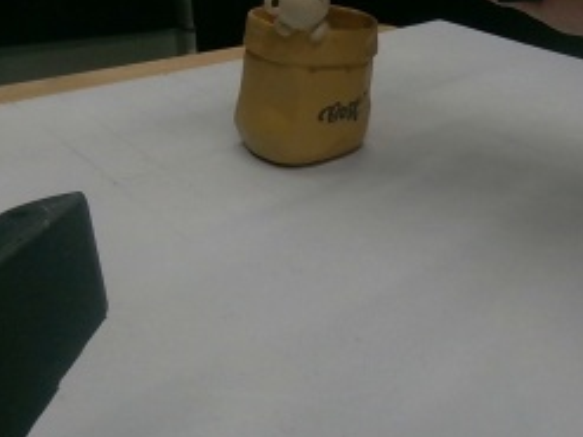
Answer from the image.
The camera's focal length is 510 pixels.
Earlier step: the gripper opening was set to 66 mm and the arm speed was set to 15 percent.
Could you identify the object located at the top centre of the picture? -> It is a yellow container shaped like a sack with a folded rim.
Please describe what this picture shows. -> The picture shows a yellow, sack-shaped container with dark lettering and a small white figure at its rim, standing on a white surface, with a dark angular object at the left edge.
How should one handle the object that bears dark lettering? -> It should be grasped gently by its sides and kept upright, as it may be breakable.
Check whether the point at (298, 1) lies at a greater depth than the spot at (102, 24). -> No.
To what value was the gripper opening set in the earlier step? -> The gripper opening was set to 66 mm.
